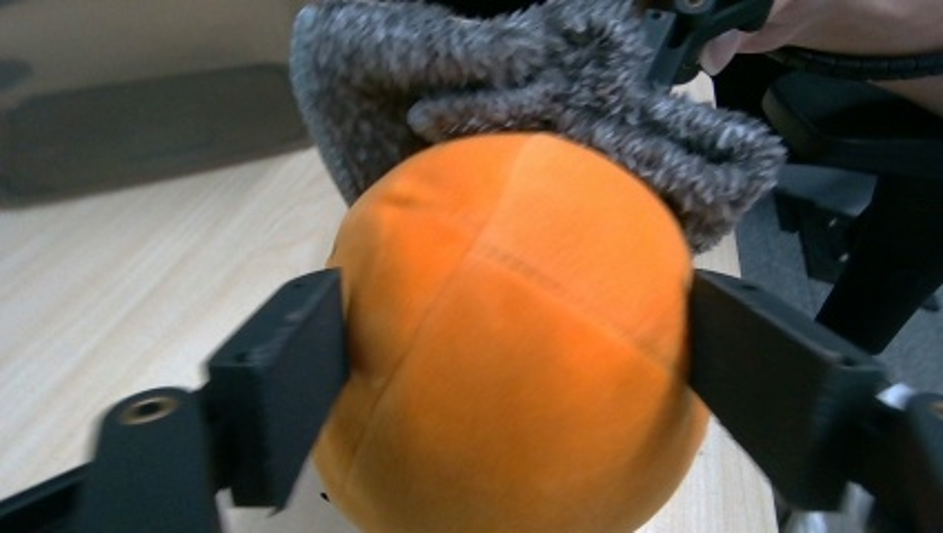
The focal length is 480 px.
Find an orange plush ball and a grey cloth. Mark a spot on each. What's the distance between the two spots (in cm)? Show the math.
Orange plush ball: pixel (519, 418), depth ≈ 8.3 cm
Grey cloth: pixel (414, 76), depth ≈ 12.3 cm
Gap across the image ≈ 7.8 cm
Depth gap = 12.3 - 8.3 = 4.0 cm
Total distance = √(gap across the image² + depth gap²) = √(7.8² + 4.0²) = 8.8 cm
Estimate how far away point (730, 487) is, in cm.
19.0
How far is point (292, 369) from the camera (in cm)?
7.1
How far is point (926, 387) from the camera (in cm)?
98.8
